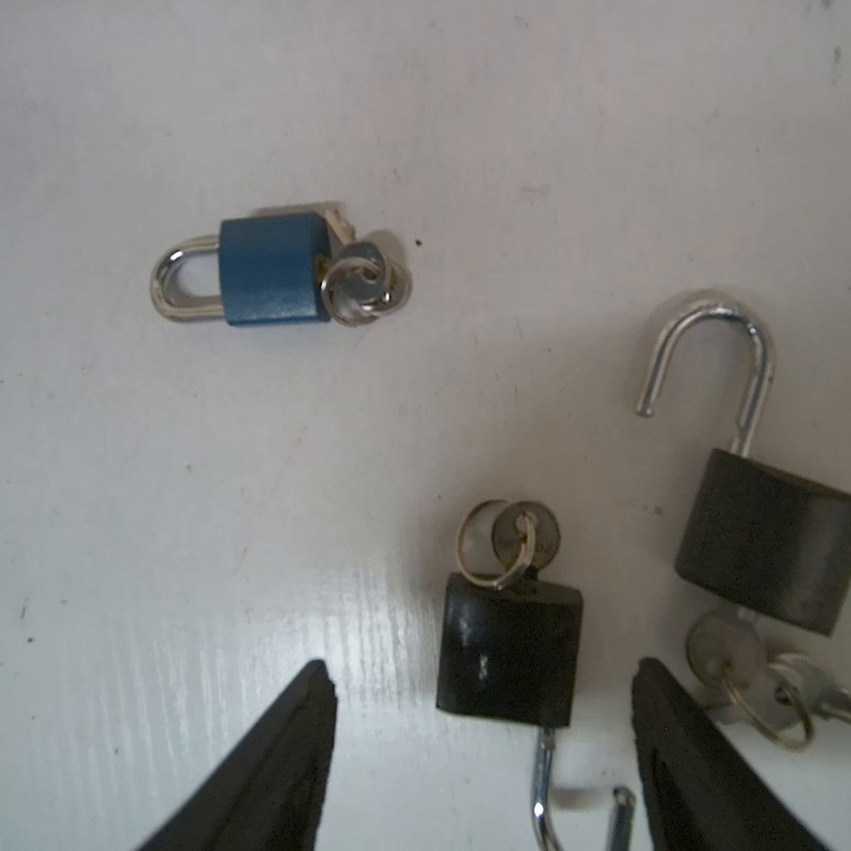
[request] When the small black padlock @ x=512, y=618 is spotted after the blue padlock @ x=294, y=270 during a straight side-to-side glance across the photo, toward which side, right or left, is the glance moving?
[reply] right
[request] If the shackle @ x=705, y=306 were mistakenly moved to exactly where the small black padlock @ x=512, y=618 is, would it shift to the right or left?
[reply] left
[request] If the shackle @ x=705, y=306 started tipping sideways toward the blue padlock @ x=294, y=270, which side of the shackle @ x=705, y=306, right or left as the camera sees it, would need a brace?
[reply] left
